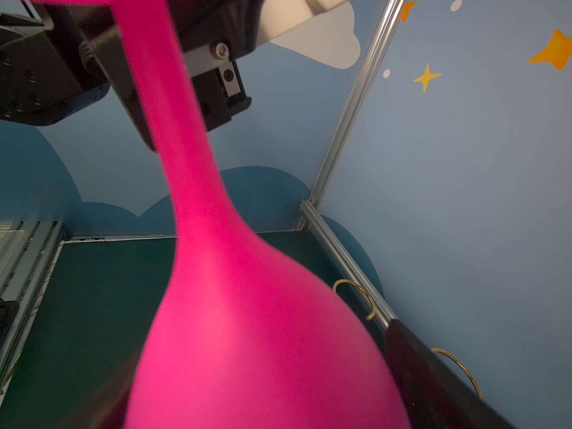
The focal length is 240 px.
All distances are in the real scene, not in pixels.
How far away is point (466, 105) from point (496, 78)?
0.187ft

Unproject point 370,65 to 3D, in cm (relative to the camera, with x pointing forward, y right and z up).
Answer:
(65.3, 23.5, 38.7)

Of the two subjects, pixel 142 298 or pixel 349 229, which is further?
pixel 349 229

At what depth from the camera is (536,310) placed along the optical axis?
41.4 cm

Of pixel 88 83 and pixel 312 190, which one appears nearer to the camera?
pixel 88 83

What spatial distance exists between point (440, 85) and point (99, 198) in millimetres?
848

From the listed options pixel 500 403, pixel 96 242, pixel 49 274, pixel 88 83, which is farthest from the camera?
pixel 96 242

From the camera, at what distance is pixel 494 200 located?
0.451 m

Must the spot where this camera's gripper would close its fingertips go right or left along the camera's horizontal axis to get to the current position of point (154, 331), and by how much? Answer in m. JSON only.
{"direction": "left", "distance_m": 0.027}

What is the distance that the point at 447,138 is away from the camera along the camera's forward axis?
0.513m

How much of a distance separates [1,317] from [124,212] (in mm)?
299

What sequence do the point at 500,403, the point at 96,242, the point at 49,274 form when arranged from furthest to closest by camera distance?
the point at 96,242
the point at 49,274
the point at 500,403

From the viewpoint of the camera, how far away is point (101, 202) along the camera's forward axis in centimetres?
60.6

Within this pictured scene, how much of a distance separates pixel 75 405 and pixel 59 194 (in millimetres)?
432

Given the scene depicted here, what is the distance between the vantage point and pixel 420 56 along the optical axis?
1.812 ft

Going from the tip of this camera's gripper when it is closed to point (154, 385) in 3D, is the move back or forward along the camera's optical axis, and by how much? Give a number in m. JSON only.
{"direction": "back", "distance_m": 0.044}

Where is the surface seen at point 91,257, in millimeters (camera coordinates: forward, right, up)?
(553, -454, -92)

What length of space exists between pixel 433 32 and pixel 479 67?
0.467ft

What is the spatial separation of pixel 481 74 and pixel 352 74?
1.008ft

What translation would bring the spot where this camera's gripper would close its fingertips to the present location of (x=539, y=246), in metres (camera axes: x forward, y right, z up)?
(0.309, 0.408, -0.003)

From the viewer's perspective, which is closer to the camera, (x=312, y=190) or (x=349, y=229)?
(x=349, y=229)

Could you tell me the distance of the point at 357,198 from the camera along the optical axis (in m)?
0.724

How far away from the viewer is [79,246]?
0.561 metres

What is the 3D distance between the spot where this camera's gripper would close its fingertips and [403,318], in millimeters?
613

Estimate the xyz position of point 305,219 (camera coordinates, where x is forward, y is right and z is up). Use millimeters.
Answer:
(910, 73, -12)

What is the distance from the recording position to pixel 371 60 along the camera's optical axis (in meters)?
0.647

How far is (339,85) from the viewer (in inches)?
26.60
